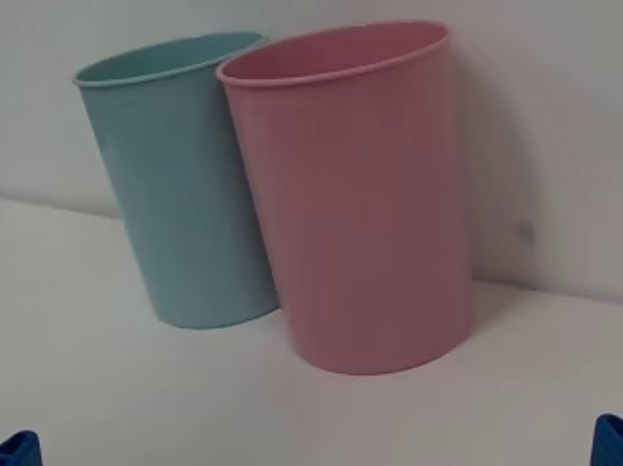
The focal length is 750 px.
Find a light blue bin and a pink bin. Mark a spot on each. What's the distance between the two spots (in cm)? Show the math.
Light blue bin: at (168, 144), depth ≈ 56.3 cm
Pink bin: at (353, 168), depth ≈ 47.0 cm
Gap across the image ≈ 13.7 cm
Depth gap = 56.3 - 47.0 = 9.3 cm
Distance = √(gap across the image² + depth gap²) = √(13.7² + 9.3²) = 16.6 cm
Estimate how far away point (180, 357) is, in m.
0.603
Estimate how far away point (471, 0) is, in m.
0.535
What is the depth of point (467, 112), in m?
0.575
